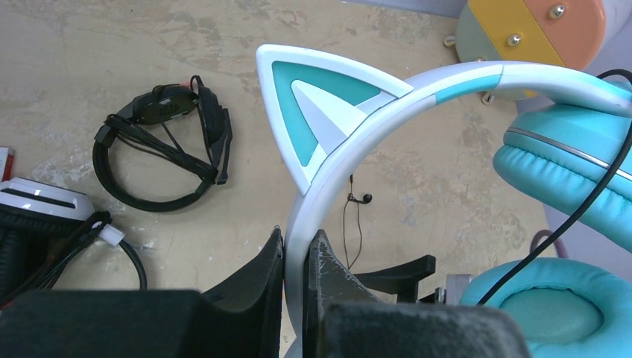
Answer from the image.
1. From point column 212, row 279, how far is point column 318, row 168 (mm)?
400
2. Please report the distance between the lens and point column 112, row 49. Answer in mm.
480
3. How far is point column 318, row 168 from where the picture was taken (mm)?
113
4. Please report the distance between the lens and point column 454, row 19. Answer in mm.
747
5. Depth reading at point column 212, row 279 (mm)?
453
6. Say how far point column 454, row 19 is from point column 479, row 87. Answer in mm.
776
